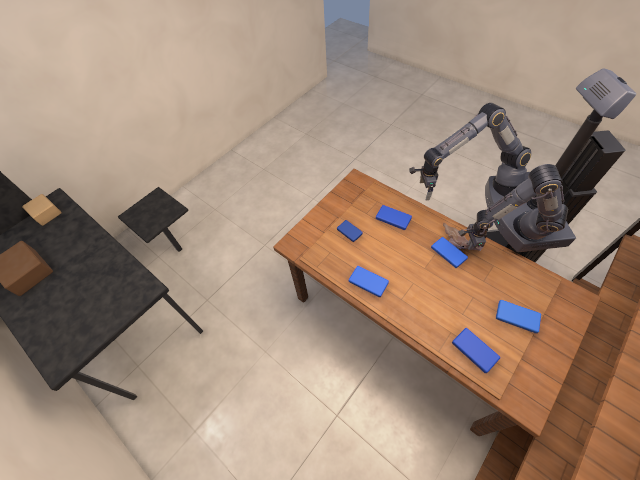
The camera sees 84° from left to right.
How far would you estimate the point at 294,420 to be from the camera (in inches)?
82.05

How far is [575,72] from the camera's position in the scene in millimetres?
3083

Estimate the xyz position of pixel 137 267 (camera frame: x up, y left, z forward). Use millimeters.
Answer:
(-139, 921, 1778)

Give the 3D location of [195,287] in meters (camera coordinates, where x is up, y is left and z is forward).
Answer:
(-0.354, 0.927, 2.624)

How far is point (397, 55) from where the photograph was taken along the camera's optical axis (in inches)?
161.14

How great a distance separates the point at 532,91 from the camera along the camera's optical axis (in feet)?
11.194

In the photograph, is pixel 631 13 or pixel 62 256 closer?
pixel 62 256

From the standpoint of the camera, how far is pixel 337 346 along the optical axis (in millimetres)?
2313

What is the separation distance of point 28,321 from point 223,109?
2203 millimetres

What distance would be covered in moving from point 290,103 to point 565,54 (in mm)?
2554

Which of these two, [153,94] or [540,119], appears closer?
[153,94]

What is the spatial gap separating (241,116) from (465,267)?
252.1cm

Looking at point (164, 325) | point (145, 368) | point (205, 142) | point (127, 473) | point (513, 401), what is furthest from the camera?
point (205, 142)

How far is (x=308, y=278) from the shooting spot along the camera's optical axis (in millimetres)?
2607

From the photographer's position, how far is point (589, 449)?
1.082m

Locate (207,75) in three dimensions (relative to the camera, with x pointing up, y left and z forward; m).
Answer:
(1.325, 0.906, 2.839)

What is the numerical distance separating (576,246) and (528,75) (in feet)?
5.788

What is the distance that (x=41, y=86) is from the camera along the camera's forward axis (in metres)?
2.034

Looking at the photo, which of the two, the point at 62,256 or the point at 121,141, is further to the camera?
the point at 121,141

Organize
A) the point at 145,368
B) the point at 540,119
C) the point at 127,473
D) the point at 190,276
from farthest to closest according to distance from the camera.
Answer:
1. the point at 540,119
2. the point at 190,276
3. the point at 145,368
4. the point at 127,473

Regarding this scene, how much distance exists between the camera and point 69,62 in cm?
208.0

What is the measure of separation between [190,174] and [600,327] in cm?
313.1

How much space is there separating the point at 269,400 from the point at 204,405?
1.316 ft
